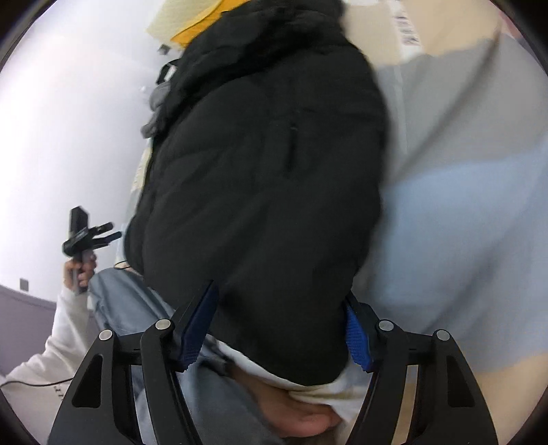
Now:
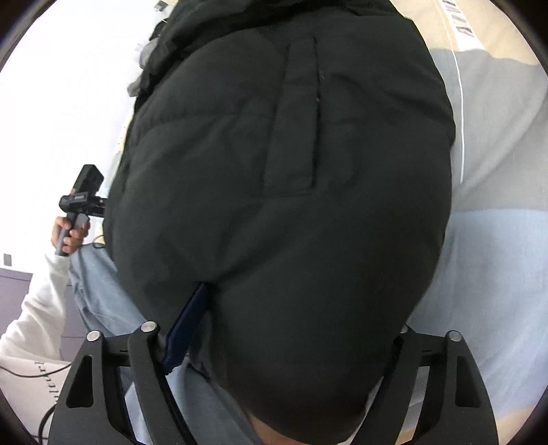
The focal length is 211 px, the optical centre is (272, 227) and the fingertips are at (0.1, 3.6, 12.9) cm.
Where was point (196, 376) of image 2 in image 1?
[209, 374]
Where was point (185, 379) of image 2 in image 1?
[197, 376]
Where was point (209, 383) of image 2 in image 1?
[223, 379]
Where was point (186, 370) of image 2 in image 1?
[199, 367]
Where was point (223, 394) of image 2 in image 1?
[235, 389]
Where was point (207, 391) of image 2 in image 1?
[220, 387]
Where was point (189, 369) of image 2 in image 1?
[203, 367]
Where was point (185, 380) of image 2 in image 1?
[197, 378]
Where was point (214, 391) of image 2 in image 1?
[227, 386]
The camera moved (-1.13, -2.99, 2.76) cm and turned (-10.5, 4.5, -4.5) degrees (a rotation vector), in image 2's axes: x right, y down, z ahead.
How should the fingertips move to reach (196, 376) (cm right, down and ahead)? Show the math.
Match in image 1: (209, 374)
Lens distortion: too large to triangulate
Depth ≈ 14.5 cm
Right of the camera ≈ -6.8 cm
Down from the camera ≈ 13.4 cm
Offset = (right, down, depth) - fingertips = (-6.8, 13.4, 14.5) - (0.1, 3.6, 12.9) = (-6.9, 9.8, 1.6) cm
Between the fingers? no
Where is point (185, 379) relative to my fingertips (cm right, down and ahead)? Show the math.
Match in image 1: (197, 376)
Lens distortion: too large to triangulate
Depth ≈ 13.9 cm
Right of the camera ≈ -7.7 cm
Down from the camera ≈ 13.5 cm
Offset = (right, down, depth) - fingertips = (-7.7, 13.5, 13.9) - (0.1, 3.6, 12.9) = (-7.8, 9.9, 1.0) cm
Between the fingers? no
